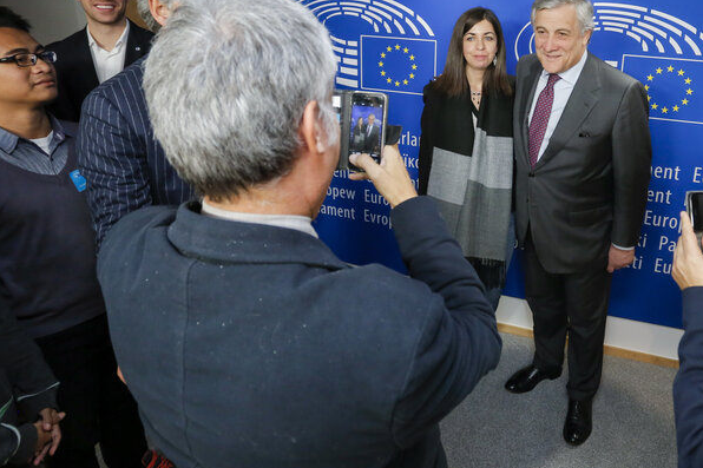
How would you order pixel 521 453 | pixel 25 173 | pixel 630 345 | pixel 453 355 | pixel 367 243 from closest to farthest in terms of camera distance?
pixel 453 355 → pixel 25 173 → pixel 521 453 → pixel 630 345 → pixel 367 243

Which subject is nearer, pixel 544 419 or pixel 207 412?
pixel 207 412

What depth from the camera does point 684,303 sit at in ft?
3.49

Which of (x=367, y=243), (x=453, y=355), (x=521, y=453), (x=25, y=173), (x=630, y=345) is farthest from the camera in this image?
(x=367, y=243)

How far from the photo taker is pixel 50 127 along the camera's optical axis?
1868 millimetres

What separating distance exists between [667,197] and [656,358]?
37.2 inches

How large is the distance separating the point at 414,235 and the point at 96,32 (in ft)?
8.25

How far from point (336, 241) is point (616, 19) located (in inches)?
83.1

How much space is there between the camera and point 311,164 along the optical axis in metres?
0.81

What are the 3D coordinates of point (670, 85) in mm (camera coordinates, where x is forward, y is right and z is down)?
(2536, 1498, -697)

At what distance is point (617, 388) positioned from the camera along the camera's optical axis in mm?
2848

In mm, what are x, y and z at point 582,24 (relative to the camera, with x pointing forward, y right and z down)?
(2251, 957, -871)

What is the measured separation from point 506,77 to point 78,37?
211 cm

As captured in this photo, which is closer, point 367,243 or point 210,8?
point 210,8

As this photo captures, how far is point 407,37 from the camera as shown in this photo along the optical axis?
311 centimetres

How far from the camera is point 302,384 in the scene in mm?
699

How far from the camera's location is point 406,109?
3232mm

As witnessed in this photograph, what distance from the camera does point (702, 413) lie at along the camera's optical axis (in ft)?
2.96

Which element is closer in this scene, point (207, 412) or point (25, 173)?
point (207, 412)

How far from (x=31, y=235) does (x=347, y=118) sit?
106 centimetres

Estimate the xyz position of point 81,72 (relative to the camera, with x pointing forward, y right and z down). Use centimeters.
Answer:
(275, -131, -79)

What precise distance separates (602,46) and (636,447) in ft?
6.11

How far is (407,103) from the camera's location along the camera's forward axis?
10.6ft
